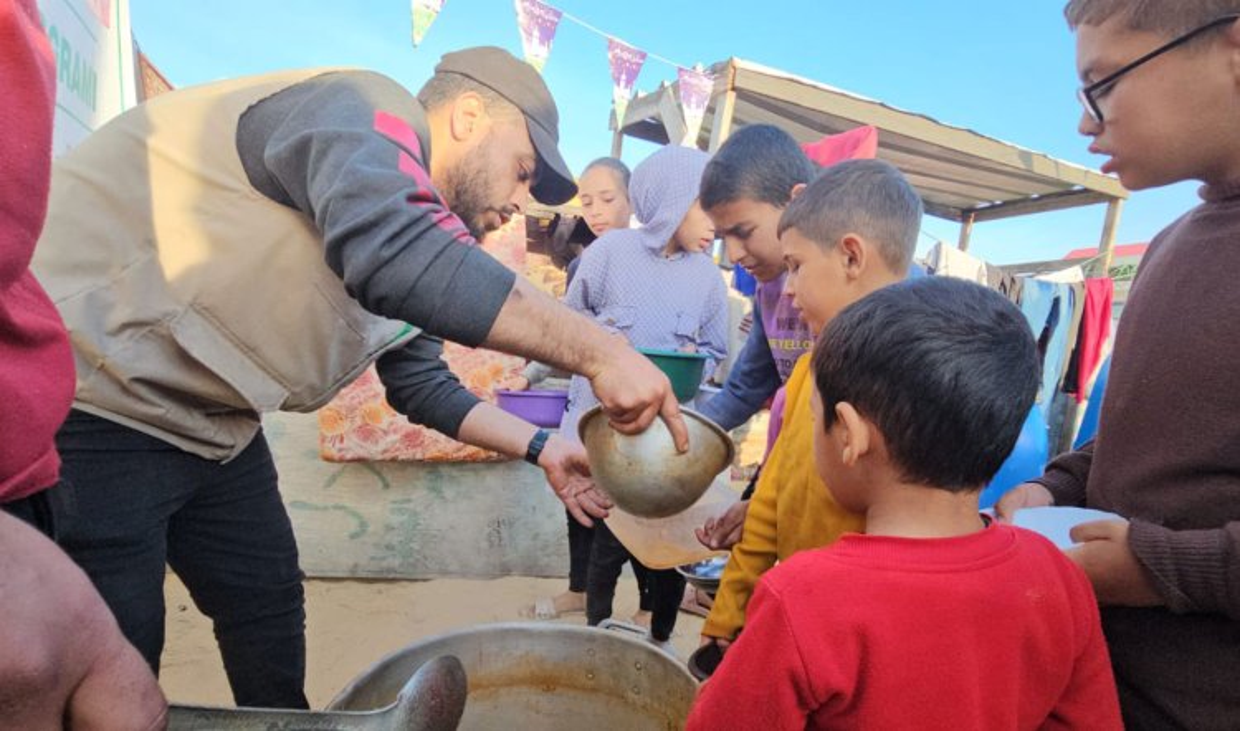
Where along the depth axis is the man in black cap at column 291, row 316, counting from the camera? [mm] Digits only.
998
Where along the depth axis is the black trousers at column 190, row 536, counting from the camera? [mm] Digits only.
1112
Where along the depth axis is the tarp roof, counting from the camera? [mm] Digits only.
3875
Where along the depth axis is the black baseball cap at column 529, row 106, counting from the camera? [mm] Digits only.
1104
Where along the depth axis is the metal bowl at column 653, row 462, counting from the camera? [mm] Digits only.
978
